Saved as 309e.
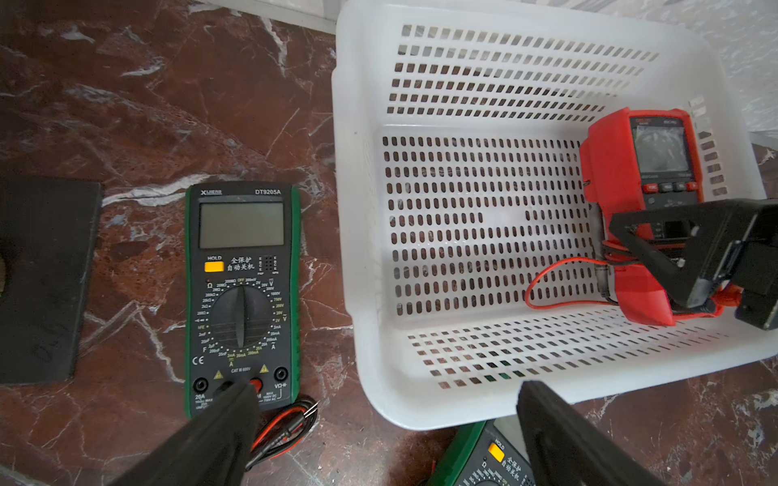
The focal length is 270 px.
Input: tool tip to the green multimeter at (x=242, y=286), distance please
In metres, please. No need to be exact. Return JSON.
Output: {"result_m": 0.16}
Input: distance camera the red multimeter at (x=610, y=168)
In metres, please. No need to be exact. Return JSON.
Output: {"result_m": 0.25}
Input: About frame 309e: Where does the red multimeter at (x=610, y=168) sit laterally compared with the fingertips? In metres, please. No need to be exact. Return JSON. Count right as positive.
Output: {"right_m": 0.21}
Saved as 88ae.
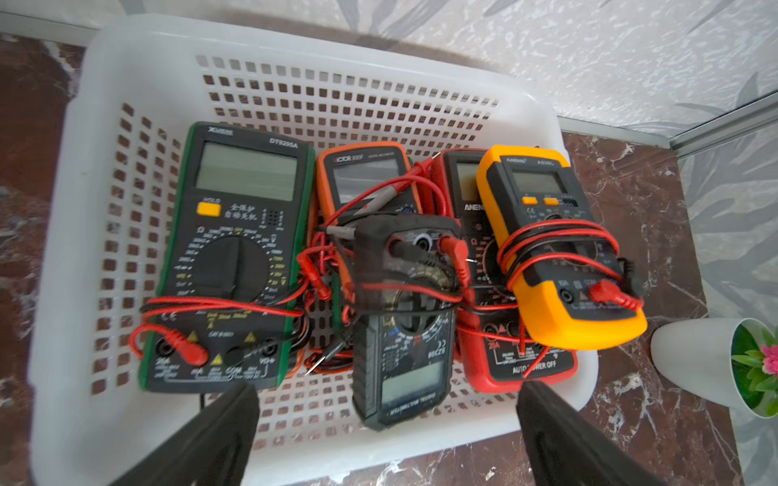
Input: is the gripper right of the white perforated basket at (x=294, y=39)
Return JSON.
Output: {"result": true}
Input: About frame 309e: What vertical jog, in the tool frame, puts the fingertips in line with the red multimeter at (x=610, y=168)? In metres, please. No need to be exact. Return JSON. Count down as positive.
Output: {"down_m": -0.03}
